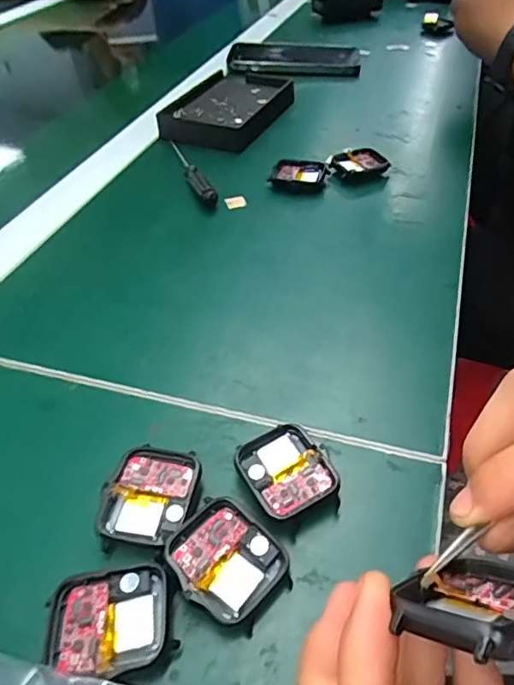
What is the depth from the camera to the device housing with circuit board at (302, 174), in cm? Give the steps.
Edge pixels: (267, 179), (325, 181)
Actual size across the line of sight: about 4.8 cm
Size in pixels = sqrt((325 - 267)^2 + (181 - 179)^2) = 58 px
Focal length: about 530 px
Distance = focal length * actual size / size in pixels = 530 * 4.8 / 58 = 43.9 cm
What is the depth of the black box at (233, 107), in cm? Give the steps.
Edge pixels: (159, 137), (293, 83)
Actual size across the line of sight: about 15.0 cm
Size in pixels = sqrt((293 - 159)^2 + (137 - 83)^2) = 144 px
Distance = focal length * actual size / size in pixels = 530 * 15.0 / 144 = 55.2 cm
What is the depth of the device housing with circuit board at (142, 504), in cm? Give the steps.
Edge pixels: (101, 498), (196, 498)
Actual size across the line of sight: about 4.2 cm
Size in pixels = 196 - 101 = 95 px
Distance = focal length * actual size / size in pixels = 530 * 4.2 / 95 = 23.4 cm
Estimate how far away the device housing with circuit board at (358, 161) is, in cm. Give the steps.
Edge pixels: (327, 164), (389, 162)
Actual size across the line of sight: about 5.4 cm
Size in pixels = sqrt((389 - 327)^2 + (164 - 162)^2) = 62 px
Distance = focal length * actual size / size in pixels = 530 * 5.4 / 62 = 46.2 cm
